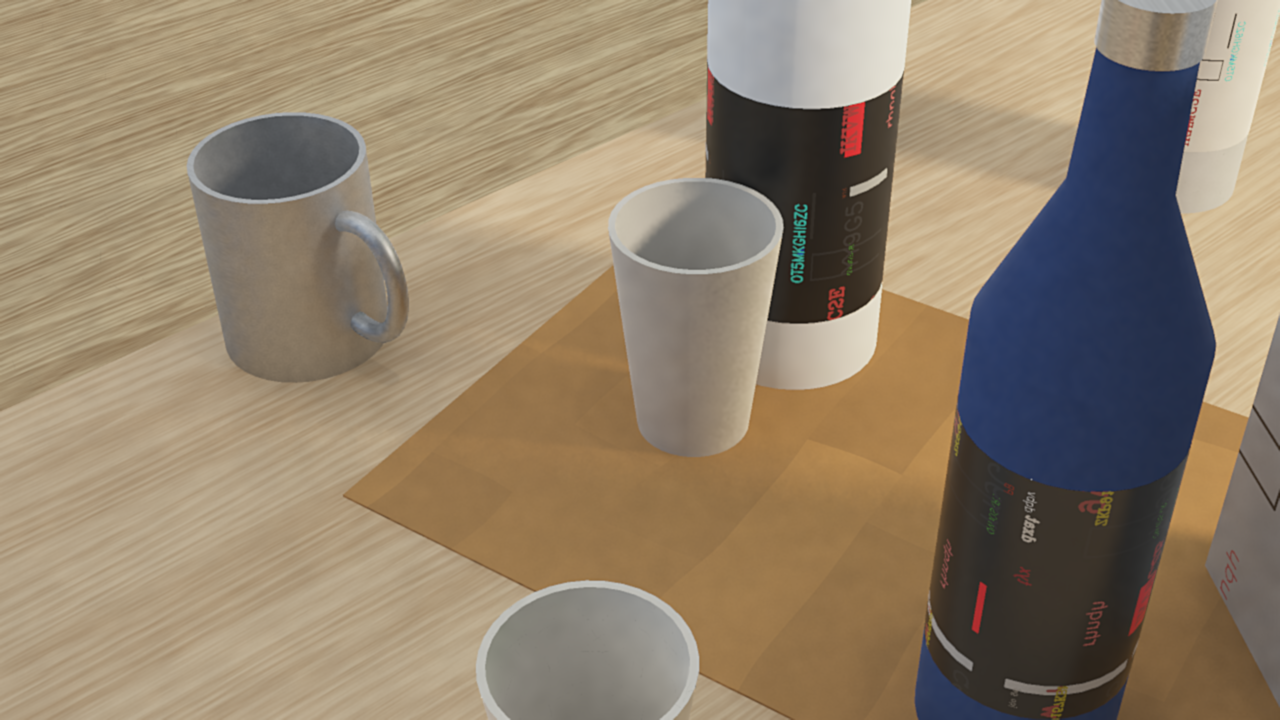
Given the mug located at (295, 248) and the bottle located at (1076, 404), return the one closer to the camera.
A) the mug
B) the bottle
B)
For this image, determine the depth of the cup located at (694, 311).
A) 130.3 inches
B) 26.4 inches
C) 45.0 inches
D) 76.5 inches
B)
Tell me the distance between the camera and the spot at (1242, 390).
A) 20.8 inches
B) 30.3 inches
B)
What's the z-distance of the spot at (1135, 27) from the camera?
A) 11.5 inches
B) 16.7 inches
B)
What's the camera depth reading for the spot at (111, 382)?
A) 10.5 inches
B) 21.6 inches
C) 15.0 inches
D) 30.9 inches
D)
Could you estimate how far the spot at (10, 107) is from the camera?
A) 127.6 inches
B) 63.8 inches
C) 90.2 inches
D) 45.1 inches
C)
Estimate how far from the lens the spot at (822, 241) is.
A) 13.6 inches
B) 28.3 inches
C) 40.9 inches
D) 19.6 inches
B)
